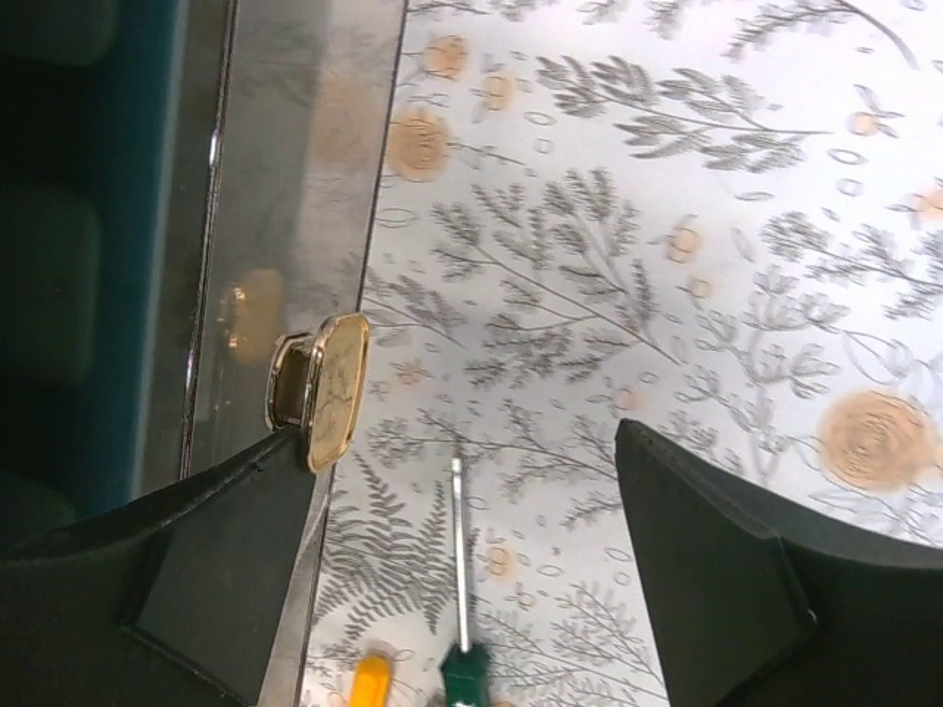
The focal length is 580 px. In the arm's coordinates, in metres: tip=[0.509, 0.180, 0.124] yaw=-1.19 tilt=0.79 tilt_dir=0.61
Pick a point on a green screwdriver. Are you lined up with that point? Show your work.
Green screwdriver: at (463, 669)
Spot straight below the gripper: (526, 379)
Error right in the picture ≈ -0.026 m
Error up in the picture ≈ -0.132 m
Picture right, in the arm's axes = (cos(yaw), sin(yaw)) = (cos(-1.19), sin(-1.19)) = (0.372, -0.928)
Picture up, in the arm's axes = (-sin(yaw), cos(yaw)) = (0.928, 0.372)
Move = error right × picture right + error up × picture up = -0.026 × (0.372, -0.928) + (-0.132) × (0.928, 0.372) = (-0.132, -0.025) m
Target = tip + move = (0.509, 0.180) + (-0.132, -0.025) = (0.377, 0.155) m
Distance to move = √((-0.132)² + (-0.025)²) = 0.134 m
Lined up (within 0.02 m)? 0.134 ≥ 0.02, so no
